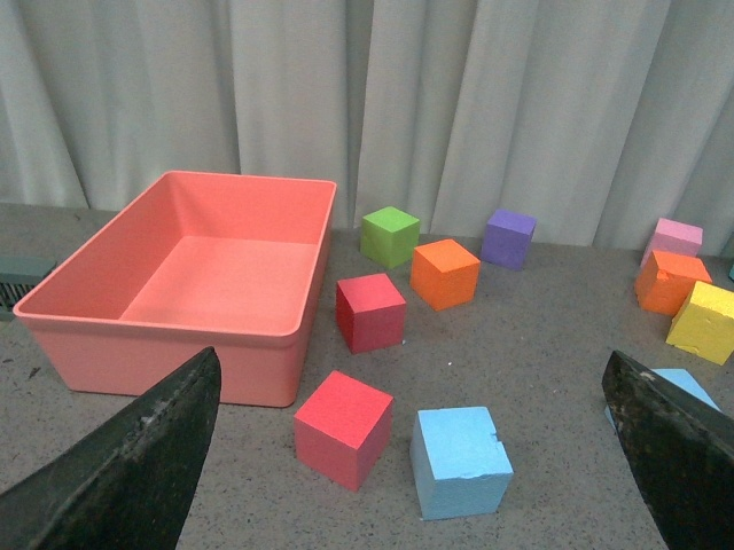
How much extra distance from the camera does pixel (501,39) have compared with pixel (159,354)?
~18.8 centimetres
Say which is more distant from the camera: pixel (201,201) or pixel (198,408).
Pixel (201,201)
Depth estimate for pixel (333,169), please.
~70.2 centimetres
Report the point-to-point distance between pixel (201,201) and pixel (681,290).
~65.3 centimetres
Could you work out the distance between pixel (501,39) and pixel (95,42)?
~56.0 centimetres
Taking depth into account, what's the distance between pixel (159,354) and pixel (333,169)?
~41.0 centimetres
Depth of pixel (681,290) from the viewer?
~56.3 centimetres
